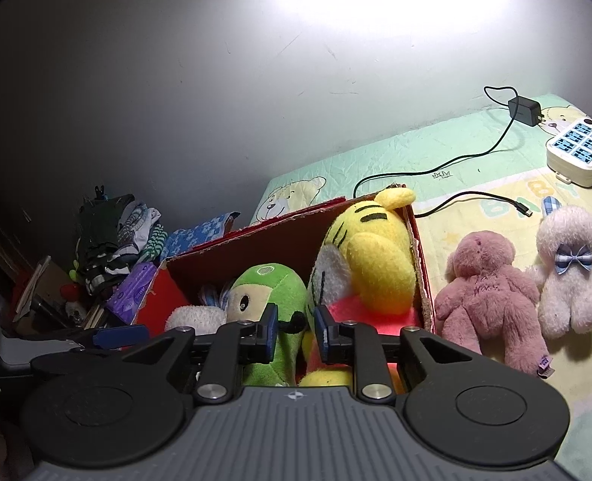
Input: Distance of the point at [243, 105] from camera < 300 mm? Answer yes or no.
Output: No
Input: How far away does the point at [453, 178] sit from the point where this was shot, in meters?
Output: About 0.371 m.
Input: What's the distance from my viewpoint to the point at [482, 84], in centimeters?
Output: Approximately 42.5 cm.
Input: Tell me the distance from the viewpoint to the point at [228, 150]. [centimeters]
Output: Around 65.5 cm.
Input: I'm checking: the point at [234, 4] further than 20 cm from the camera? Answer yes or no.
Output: Yes
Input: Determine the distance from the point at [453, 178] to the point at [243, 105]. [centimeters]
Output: Around 45.5 cm, point to point.
